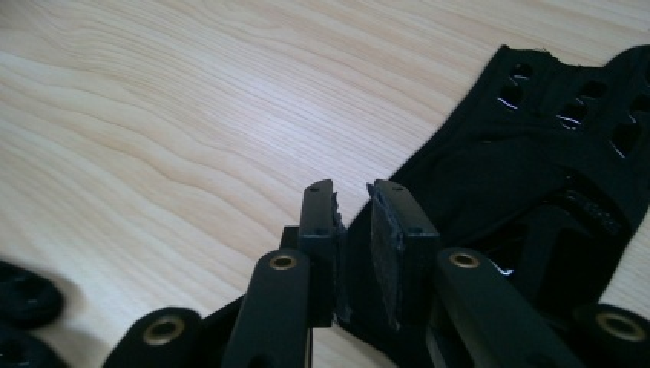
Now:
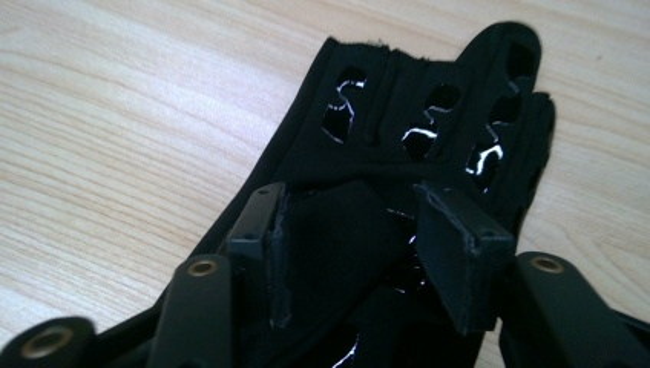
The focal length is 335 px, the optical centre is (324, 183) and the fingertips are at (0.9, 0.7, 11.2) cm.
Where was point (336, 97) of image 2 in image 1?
[509, 82]
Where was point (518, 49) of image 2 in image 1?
out of view
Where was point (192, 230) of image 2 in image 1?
[392, 159]
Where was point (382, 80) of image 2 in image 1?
[544, 75]
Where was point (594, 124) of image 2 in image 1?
out of view
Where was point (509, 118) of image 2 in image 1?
[646, 109]
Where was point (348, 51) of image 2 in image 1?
[518, 54]
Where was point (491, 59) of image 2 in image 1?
[631, 69]
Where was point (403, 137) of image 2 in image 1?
[560, 113]
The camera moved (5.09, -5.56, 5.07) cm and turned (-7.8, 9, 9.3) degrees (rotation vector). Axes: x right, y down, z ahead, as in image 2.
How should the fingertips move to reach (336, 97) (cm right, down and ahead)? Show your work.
In image 1: (509, 82)
Lens distortion: small
Without the rotation = (509, 82) rotated by (7.8, -9, -9.3) degrees = (432, 14)
Parallax in x = 432 - 336 = 96 px
Pixels from centre = 432 - 324 = 108 px
Depth = (focal length · move right - pixels from centre · move ahead) / parallax = (335 · 5.09 - 108 · 5.07) / 96 = (1705.15 - 547.56) / 96 = 1157.59 / 96 = 12.1 cm
Right of the camera = (x - centre x) · depth / focal length = (336 - 324) · 12.1 / 335 = 0.4 cm
Down from the camera = (y - centre y) · depth / focal length = (97 - 183) · 12.1 / 335 = -3.1 cm
From the fingertips = (right, down, depth) - fingertips = (0.4, -3.1, 12.1) - (0.9, 0.7, 11.2) = (-0.5, -3.8, 0.9) cm
Would the fingertips close on that exact spot? no
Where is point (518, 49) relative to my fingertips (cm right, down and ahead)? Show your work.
In image 1: out of view, so can't triangulate
Estimated depth ≈ 14.6 cm
Right of the camera ≈ 8.6 cm
Down from the camera ≈ -5.9 cm
From the fingertips = (right, down, depth) - fingertips = (8.6, -5.9, 14.6) - (0.9, 0.7, 11.2) = (7.7, -6.6, 3.4) cm
Would the fingertips close on that exact spot? no
